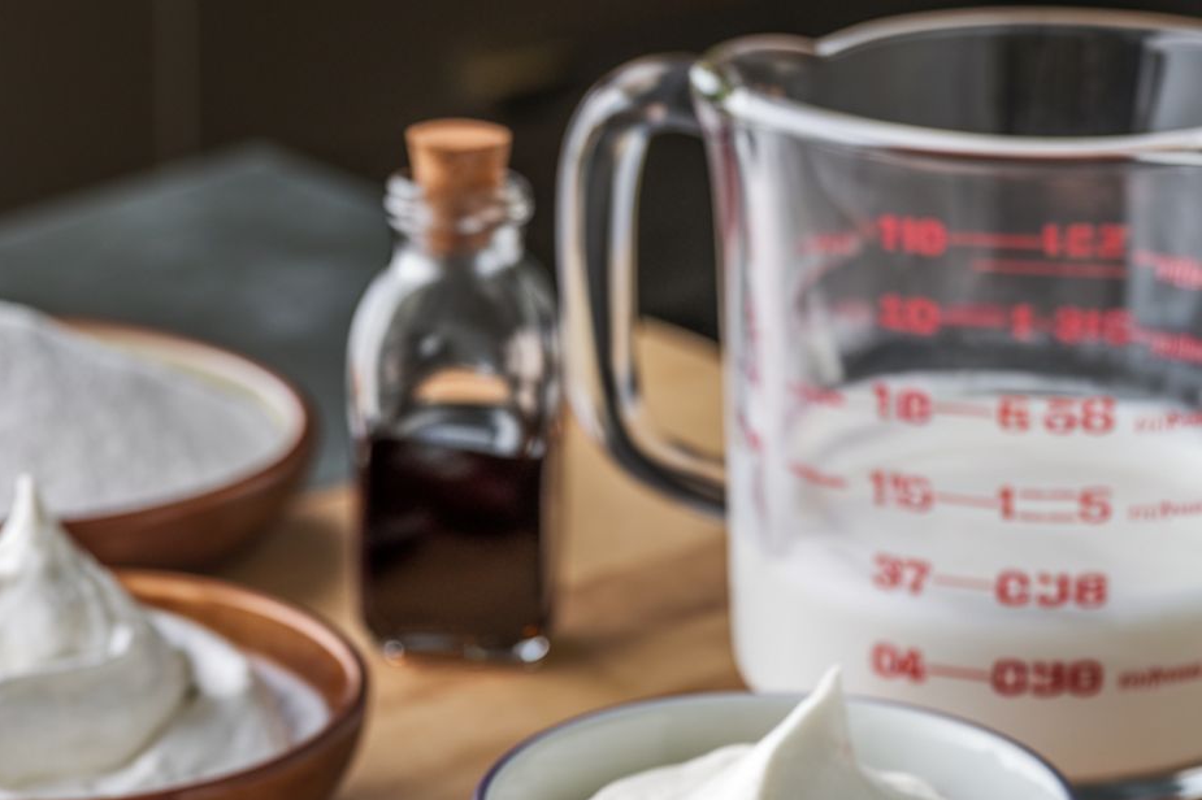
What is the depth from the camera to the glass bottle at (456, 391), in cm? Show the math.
Edges: (453, 118), (453, 658)
True span parallel to the image plane ≈ 12.0 cm
Apparent span = 658 − 118 = 540 px
Focal length ≈ 4600 px
Distance from the camera = focal length × true span / apparent span = 4600 × 12.0 / 540 = 102.2 cm
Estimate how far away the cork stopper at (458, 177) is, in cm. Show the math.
Edges: (451, 119), (451, 252)
True span parallel to the image plane ≈ 2.9 cm
Apparent span = 252 − 119 = 133 px
Distance from the camera = focal length × true span / apparent span = 4600 × 2.9 / 133 = 100.3 cm
